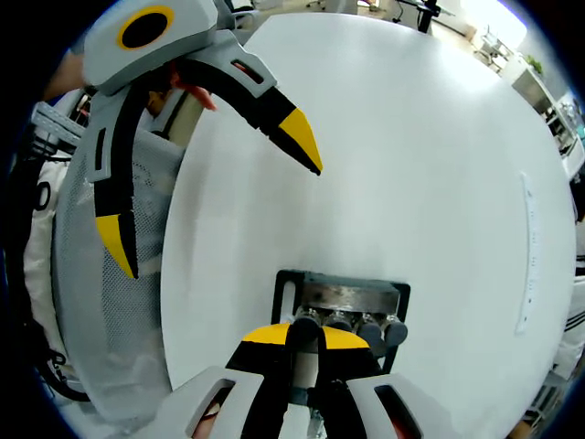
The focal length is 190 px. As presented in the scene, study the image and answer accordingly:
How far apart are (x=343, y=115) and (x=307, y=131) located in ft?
0.388

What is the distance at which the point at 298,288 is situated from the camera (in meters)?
0.176

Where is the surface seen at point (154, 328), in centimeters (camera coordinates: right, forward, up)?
(-23.5, 21.6, -15.5)

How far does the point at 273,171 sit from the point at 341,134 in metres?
0.087

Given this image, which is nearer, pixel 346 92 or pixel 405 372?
pixel 405 372

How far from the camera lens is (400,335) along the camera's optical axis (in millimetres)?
112

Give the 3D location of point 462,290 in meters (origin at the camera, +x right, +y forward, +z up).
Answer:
(0.189, 0.160, -0.068)

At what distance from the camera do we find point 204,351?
0.599 ft

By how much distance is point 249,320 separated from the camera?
0.597ft

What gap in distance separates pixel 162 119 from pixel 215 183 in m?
1.390

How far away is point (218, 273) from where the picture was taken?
19.2 cm

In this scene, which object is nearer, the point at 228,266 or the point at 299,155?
the point at 299,155

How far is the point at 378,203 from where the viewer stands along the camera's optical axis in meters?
0.182

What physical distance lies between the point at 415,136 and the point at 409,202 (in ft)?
0.298

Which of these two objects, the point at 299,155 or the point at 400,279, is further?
the point at 400,279

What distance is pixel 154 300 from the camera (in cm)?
21.8

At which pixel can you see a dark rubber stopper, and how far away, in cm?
(305,331), 11.0 cm

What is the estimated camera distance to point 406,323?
164 millimetres
